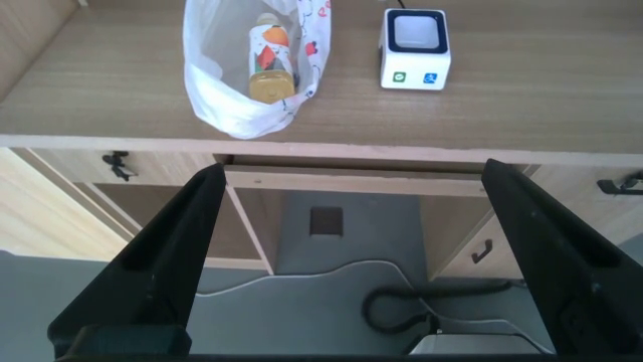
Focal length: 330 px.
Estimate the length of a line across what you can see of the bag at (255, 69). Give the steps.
True size ≈ 18.2 cm
Endpoints: (185, 69), (324, 69)
Size in the image = 324 - 185 = 139 px
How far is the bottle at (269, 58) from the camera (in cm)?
46.2
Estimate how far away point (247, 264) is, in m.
1.047
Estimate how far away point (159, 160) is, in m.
0.535
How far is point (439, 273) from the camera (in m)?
0.959
